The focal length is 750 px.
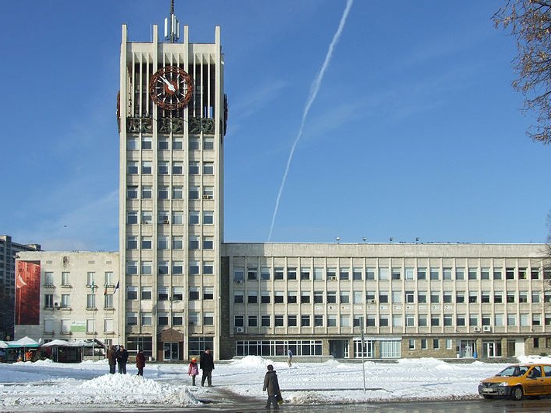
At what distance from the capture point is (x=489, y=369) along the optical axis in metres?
57.1

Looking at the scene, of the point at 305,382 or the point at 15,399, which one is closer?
the point at 15,399

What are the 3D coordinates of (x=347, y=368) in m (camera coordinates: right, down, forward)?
(5.39, 12.12, 56.26)

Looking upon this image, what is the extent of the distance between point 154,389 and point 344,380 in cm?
1365

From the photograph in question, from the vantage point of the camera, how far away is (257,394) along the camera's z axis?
34048 mm

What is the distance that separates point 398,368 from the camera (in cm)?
5555

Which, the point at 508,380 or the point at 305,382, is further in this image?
the point at 305,382

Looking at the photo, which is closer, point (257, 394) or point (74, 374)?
point (257, 394)

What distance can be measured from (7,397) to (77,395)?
8.95 feet

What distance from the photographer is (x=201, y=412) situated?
27.0 metres

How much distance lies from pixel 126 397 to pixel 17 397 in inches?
173

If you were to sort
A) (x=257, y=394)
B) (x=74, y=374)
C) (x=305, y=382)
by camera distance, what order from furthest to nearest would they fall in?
(x=74, y=374) → (x=305, y=382) → (x=257, y=394)

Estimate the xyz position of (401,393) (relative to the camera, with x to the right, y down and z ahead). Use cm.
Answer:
(566, 837, 3366)

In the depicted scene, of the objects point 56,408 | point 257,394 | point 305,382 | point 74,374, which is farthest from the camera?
point 74,374

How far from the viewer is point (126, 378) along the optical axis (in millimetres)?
33328

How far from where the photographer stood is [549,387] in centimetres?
3253

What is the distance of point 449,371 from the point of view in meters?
52.5

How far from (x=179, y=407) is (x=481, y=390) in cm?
1292

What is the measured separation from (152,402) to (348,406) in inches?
307

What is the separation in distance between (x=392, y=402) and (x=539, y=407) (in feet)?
19.4

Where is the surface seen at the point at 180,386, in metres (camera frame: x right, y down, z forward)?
(-4.70, 8.87, 37.24)

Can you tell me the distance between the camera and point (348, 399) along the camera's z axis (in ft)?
102

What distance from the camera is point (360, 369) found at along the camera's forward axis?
54.1m
